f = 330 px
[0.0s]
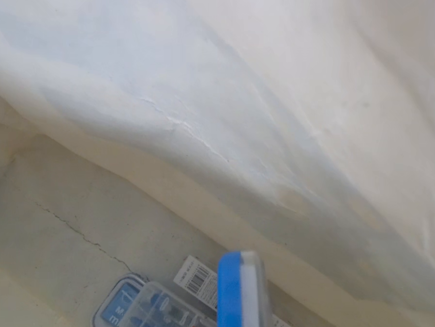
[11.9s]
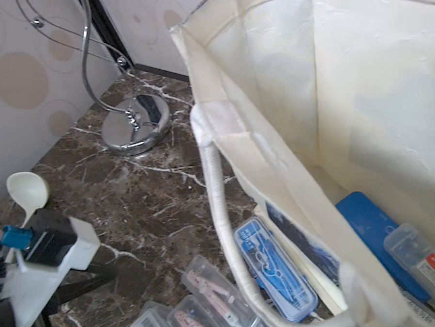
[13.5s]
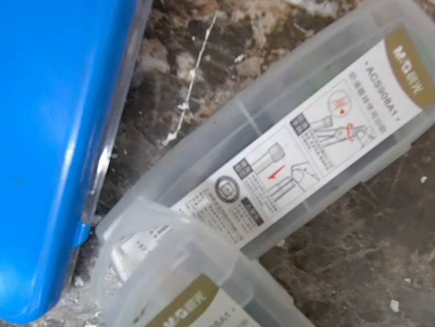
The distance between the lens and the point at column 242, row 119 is 10.6cm.
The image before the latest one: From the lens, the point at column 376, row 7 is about 29.8cm away.
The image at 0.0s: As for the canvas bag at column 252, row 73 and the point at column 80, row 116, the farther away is the point at column 80, row 116.
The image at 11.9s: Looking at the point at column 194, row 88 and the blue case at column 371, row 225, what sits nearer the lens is the point at column 194, row 88.
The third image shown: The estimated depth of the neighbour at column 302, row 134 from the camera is 10.2cm.
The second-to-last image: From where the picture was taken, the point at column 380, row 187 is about 40.9cm away.
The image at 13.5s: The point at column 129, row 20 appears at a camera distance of 9.8cm.
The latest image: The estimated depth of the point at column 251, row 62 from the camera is 12.1cm.
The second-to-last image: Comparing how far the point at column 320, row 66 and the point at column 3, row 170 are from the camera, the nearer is the point at column 320, row 66.
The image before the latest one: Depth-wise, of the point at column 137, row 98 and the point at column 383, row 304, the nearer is the point at column 383, row 304.
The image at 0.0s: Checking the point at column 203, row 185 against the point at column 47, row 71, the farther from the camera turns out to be the point at column 203, row 185.
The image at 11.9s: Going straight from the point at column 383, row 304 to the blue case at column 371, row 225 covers 30.2cm.
